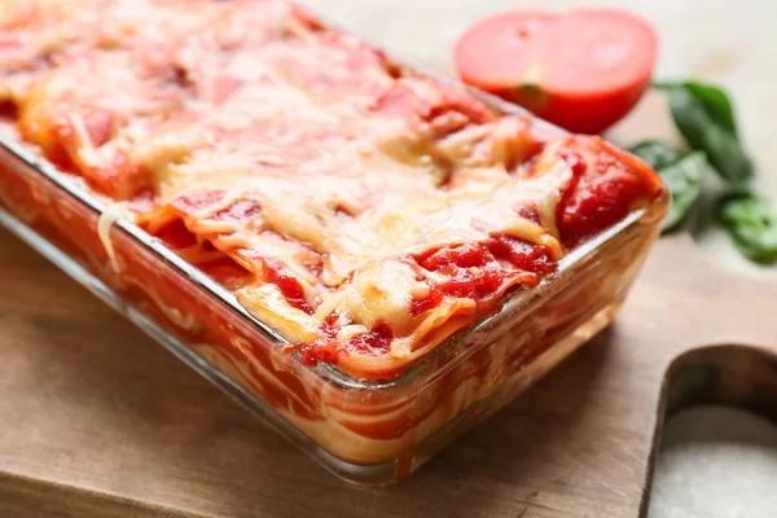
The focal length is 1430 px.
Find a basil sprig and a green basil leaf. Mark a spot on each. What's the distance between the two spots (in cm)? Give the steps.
Basil sprig: pixel (715, 156), depth ≈ 49.4 cm
Green basil leaf: pixel (709, 136), depth ≈ 49.5 cm
Gap across the image ≈ 0.7 cm
Depth gap = 49.5 - 49.4 = 0.1 cm
Total distance = √(gap across the image² + depth gap²) = √(0.7² + 0.1²) = 0.7 cm
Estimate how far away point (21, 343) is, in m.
0.431
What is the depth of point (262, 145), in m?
0.424
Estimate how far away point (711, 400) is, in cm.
44.6
